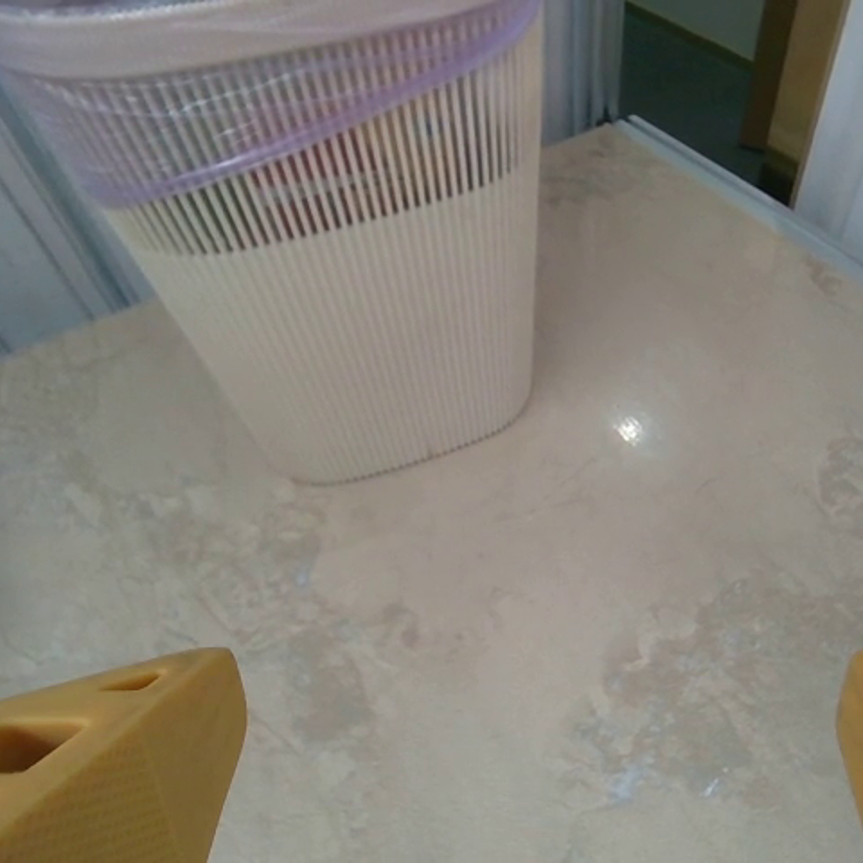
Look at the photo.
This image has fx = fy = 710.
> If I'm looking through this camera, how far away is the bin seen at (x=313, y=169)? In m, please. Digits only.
0.303
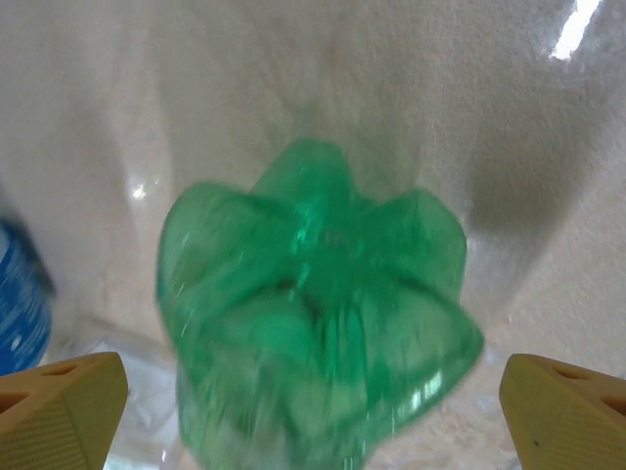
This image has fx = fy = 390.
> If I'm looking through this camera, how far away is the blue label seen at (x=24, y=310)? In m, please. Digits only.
0.137
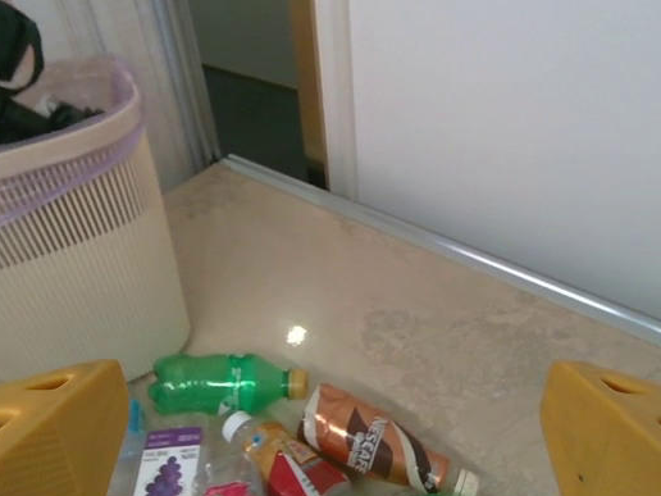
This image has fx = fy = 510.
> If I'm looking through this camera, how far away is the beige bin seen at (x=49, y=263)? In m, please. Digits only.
0.429
